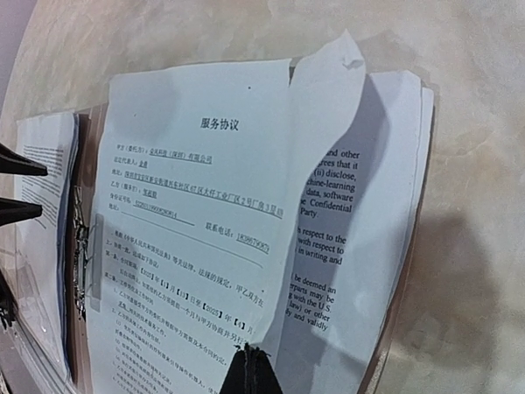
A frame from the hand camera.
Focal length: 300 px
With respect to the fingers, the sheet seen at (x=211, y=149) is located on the left.
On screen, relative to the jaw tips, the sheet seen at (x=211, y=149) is higher.
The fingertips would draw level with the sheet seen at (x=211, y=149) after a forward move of 0.10m.
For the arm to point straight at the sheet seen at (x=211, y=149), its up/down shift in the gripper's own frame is 0.05m up.
